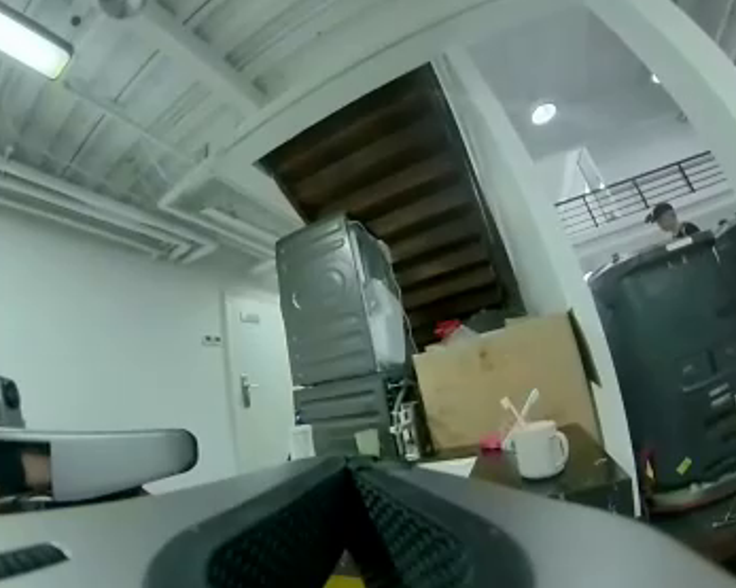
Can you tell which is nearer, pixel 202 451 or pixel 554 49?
pixel 202 451

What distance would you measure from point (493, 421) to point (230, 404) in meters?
2.561

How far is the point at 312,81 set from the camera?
4.985ft

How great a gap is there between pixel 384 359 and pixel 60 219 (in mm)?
2476

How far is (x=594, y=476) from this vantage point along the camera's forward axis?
426mm

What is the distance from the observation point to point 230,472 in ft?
8.230

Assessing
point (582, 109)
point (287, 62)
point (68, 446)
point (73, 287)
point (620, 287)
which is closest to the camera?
point (68, 446)

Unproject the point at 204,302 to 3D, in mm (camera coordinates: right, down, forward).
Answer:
(-1577, 78, 2871)

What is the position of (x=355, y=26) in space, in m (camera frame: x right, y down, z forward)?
(-0.049, -1.452, 1.453)

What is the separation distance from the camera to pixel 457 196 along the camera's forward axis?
223.0cm

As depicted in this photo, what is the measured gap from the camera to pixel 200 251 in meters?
2.624

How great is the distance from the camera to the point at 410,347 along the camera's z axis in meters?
1.671

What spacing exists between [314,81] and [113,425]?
8.577 feet

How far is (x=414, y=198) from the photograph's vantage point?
2.324 m

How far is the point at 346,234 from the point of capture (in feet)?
5.139

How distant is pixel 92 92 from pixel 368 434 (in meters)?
2.277

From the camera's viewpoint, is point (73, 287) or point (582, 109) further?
point (582, 109)

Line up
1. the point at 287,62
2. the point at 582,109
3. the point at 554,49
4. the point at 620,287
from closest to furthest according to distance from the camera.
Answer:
the point at 620,287, the point at 287,62, the point at 554,49, the point at 582,109

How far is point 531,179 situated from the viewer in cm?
118.8

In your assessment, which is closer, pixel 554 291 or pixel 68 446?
pixel 68 446

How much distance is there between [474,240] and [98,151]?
2.861 m

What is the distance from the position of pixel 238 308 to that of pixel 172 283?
76.2cm

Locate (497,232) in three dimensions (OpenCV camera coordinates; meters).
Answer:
(1.107, -0.526, 2.636)
